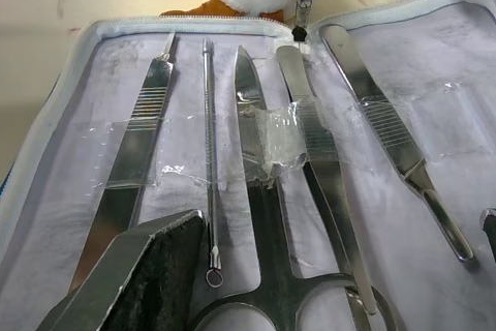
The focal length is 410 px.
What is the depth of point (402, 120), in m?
0.128
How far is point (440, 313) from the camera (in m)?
0.090
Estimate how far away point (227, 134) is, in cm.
12.4
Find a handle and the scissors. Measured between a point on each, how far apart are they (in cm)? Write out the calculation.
Handle: pixel (453, 233), depth ~ 10.1 cm
Scissors: pixel (280, 295), depth ~ 9.2 cm
Difference in the image plane ~ 4.4 cm
Depth difference = 10.1 - 9.2 = 0.9 cm
Distance = sqrt(difference in the image plane**2 + depth difference**2) = sqrt(4.4**2 + 0.9**2) = 4.5 cm
